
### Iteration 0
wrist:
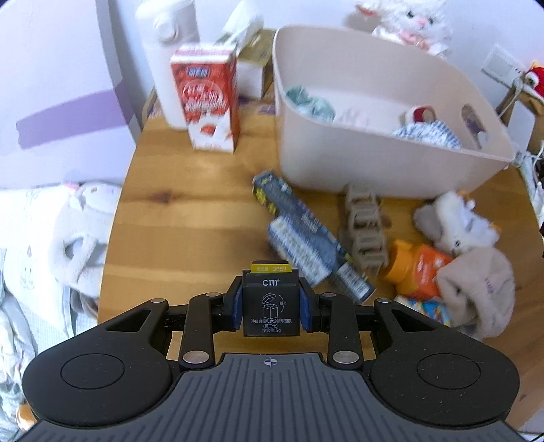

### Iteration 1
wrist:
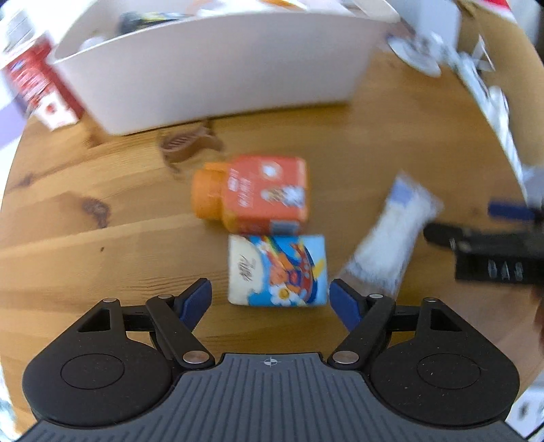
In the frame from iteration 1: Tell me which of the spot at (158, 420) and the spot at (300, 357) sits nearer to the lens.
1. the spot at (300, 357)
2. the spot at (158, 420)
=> 2
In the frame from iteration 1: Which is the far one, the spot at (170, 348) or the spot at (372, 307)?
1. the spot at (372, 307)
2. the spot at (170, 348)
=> 1
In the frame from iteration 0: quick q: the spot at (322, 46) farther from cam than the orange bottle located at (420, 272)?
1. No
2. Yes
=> 2
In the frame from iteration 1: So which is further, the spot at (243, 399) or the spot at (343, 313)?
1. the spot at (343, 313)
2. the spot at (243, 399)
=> 1
